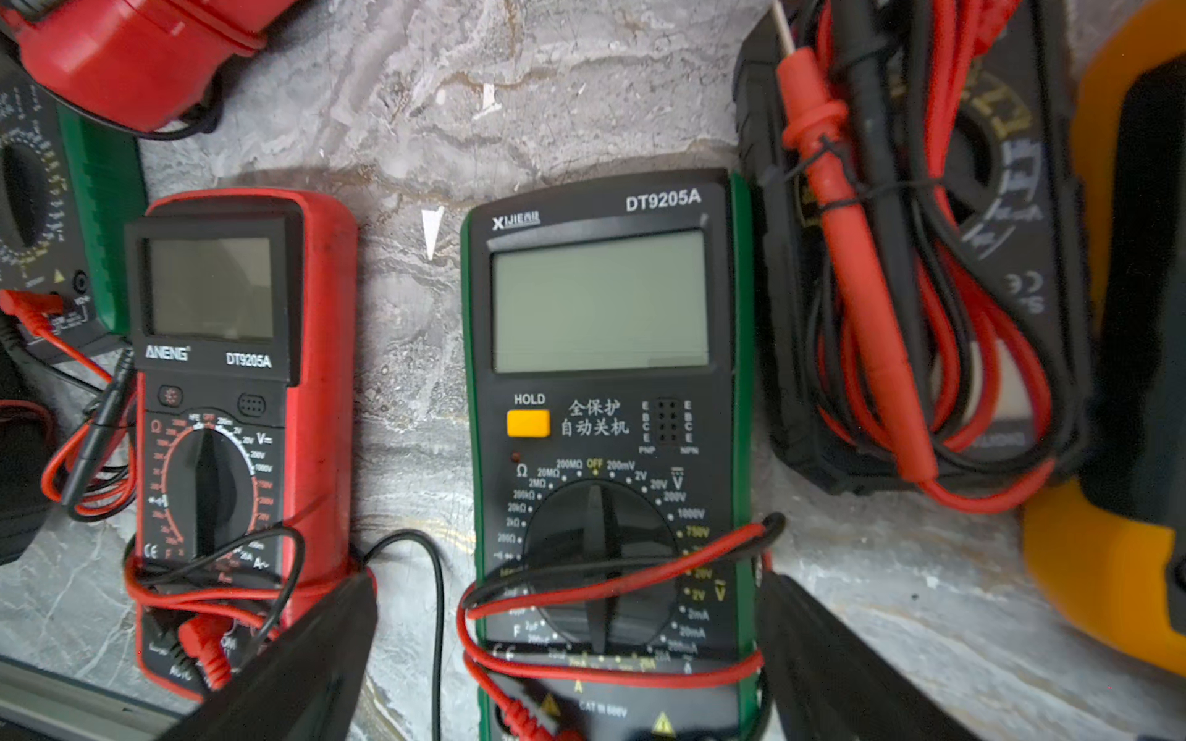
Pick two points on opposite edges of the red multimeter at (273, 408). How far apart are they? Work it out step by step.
Actual span ≈ 8.2 cm
Edge pixels: (138, 408), (351, 408)
Apparent span = 351 - 138 = 213 px
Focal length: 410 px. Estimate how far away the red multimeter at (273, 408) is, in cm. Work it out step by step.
Depth = focal length · actual span / apparent span = 410 · 8.2 / 213 = 15.8 cm
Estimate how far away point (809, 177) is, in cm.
9.3
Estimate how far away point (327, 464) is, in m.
0.160
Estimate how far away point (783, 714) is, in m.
0.087
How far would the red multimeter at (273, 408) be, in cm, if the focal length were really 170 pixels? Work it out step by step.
Depth = focal length · actual span / apparent span = 170 · 8.2 / 213 = 6.5 cm
